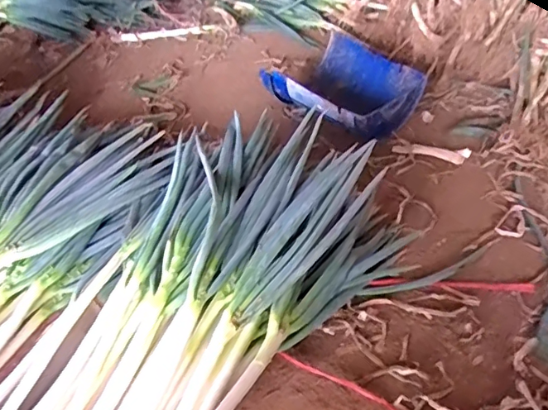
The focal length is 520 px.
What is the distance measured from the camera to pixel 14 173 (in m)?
1.230

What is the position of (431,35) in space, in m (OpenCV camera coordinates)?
(0.534, -0.576, 1.755)

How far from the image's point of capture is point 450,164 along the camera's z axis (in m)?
1.378

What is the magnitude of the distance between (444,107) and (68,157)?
109.7 centimetres

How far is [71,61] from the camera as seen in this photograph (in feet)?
6.912

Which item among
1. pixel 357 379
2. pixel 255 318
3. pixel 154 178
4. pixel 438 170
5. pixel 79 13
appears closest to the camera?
pixel 255 318

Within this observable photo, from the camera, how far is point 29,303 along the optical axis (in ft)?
3.420

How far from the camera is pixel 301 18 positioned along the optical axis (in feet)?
7.287

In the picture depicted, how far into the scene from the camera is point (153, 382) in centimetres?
79.7

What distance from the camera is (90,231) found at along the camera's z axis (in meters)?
1.116

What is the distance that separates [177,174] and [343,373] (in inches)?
19.66

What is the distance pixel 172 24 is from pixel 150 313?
5.843 feet

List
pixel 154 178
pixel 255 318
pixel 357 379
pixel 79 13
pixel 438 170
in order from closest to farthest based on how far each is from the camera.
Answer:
pixel 255 318
pixel 357 379
pixel 154 178
pixel 438 170
pixel 79 13

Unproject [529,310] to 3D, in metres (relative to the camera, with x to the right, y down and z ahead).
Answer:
(0.499, 0.206, 1.013)

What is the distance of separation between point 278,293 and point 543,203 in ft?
2.503

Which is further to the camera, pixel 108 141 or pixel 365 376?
pixel 108 141

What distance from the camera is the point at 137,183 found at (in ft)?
3.902

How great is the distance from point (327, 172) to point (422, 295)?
0.324m

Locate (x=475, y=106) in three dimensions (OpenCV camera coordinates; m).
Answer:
(0.621, -0.305, 1.598)

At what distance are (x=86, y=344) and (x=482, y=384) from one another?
67.4 cm

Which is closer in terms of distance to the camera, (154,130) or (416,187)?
(416,187)

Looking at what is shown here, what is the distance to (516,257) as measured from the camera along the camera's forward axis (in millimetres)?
1127

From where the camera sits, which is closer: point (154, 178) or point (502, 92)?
point (154, 178)
